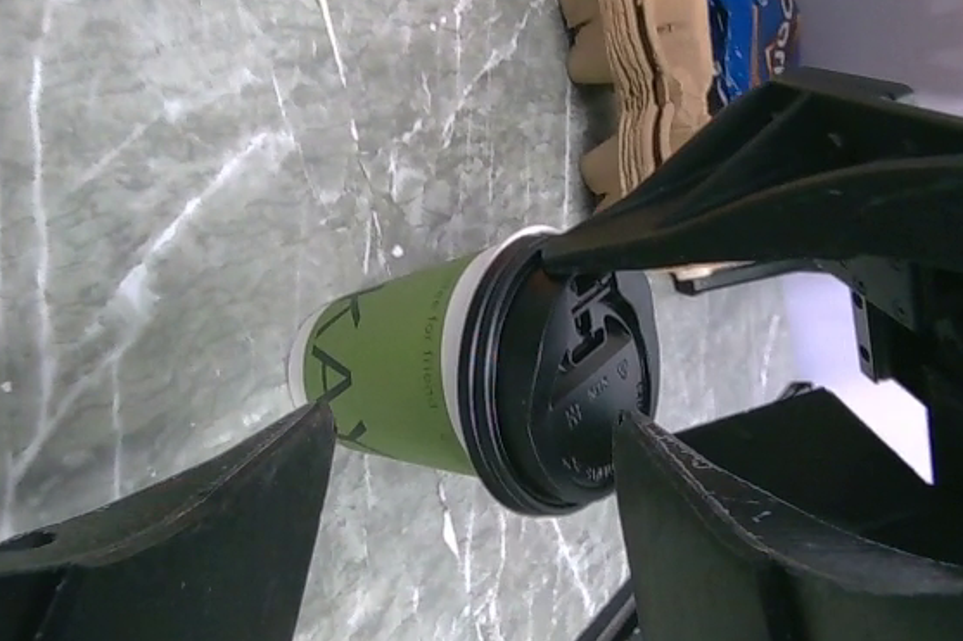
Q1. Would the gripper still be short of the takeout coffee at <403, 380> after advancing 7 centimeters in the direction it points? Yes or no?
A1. no

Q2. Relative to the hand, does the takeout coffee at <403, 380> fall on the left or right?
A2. left

